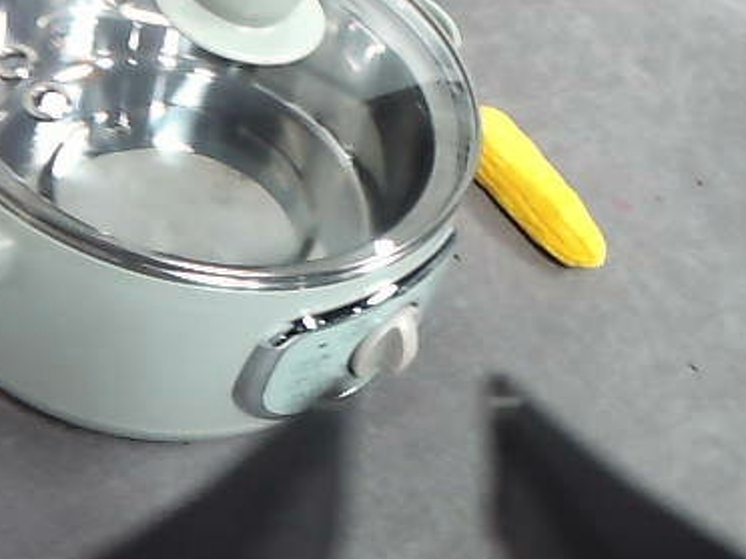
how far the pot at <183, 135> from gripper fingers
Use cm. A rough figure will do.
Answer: 38
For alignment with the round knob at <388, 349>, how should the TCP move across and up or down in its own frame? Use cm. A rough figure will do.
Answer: 1 left, then 12 down
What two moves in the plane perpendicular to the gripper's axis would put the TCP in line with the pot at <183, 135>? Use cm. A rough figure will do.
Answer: 13 left, then 6 down
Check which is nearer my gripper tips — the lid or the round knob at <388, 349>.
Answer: round knob
